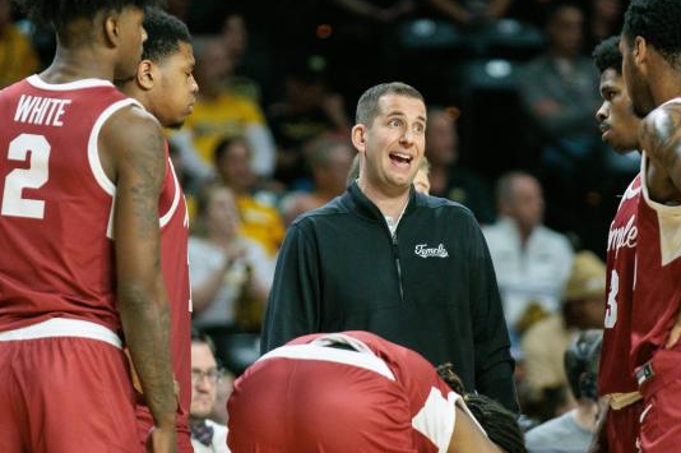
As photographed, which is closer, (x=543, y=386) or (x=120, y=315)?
(x=120, y=315)

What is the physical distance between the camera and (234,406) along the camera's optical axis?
344 inches

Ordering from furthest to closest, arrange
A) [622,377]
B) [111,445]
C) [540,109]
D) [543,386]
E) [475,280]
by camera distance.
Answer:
[540,109]
[543,386]
[475,280]
[622,377]
[111,445]

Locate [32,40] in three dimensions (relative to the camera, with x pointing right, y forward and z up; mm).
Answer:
(-2047, 20457, 1238)

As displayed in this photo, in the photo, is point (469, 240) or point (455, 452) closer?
point (455, 452)

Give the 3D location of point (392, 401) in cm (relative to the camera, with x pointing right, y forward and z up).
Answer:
(14, 847, -48)

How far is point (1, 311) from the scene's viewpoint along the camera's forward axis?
7867 mm

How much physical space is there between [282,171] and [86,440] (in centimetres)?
1315

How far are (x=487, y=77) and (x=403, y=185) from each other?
37.5ft

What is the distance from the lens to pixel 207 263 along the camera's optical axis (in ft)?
56.4

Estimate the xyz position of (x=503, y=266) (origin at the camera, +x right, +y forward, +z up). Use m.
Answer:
(1.02, 19.19, -0.25)

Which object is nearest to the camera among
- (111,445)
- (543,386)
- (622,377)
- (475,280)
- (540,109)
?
(111,445)

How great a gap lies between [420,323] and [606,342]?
120 centimetres

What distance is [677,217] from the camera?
8.62 metres

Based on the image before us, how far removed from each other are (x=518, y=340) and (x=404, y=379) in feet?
33.6

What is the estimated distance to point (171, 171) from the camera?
8.48 metres

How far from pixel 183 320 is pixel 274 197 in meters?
10.5

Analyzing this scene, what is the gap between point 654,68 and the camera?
893cm

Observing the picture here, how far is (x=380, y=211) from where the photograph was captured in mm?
10913

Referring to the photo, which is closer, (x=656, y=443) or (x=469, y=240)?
(x=656, y=443)

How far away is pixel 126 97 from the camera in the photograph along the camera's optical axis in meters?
8.00

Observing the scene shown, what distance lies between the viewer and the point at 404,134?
10898mm

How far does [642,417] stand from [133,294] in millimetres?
1715
